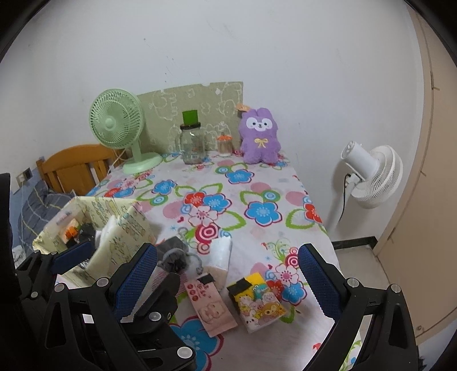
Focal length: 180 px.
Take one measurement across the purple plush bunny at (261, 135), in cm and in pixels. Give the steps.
Physical span: about 12.1 cm
Edges: (241, 138), (276, 134)
Span in pixels = sqrt((276 - 241)^2 + (138 - 134)^2) = 35 px
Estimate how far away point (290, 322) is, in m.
0.175
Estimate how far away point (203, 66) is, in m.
0.531
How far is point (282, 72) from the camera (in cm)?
52.5
